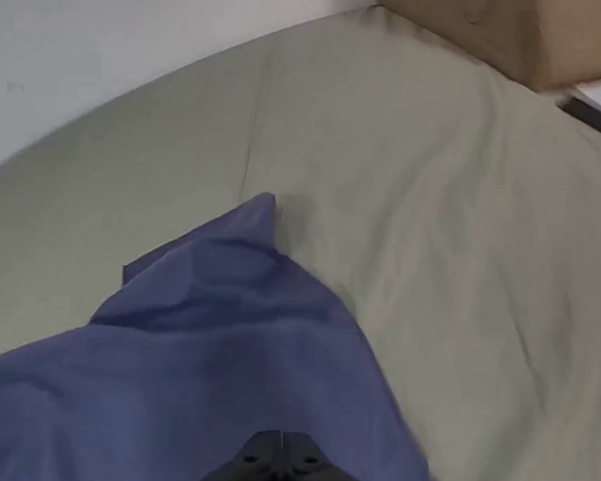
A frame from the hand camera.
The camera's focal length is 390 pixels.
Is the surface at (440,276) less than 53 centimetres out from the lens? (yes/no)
yes
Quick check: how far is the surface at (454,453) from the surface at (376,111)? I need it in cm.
approx. 39 centimetres
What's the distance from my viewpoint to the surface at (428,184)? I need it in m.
approx. 0.35 metres
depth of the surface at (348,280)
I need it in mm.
approx. 294 millimetres
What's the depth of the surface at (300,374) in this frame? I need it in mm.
approx. 233 millimetres
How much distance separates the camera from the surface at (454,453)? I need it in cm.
approx. 19 centimetres
